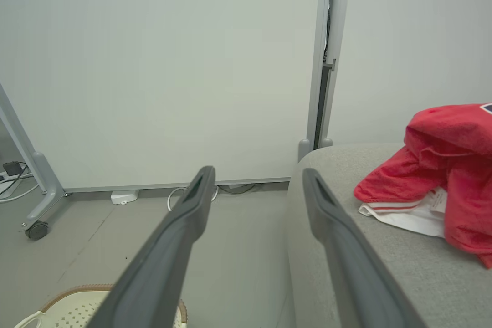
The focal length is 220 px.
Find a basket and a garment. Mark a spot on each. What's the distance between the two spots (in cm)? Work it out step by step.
Basket: at (67, 312), depth: about 42.5 cm
Garment: at (472, 153), depth: about 21.9 cm
Gap across the image: about 68.7 cm
Depth gap = 42.5 - 21.9 = 20.6 cm
Distance = sqrt(gap across the image^2 + depth gap^2) = sqrt(68.7^2 + 20.6^2) = 71.7 cm
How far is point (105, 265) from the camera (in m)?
0.641
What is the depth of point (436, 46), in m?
0.630
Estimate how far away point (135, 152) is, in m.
0.775
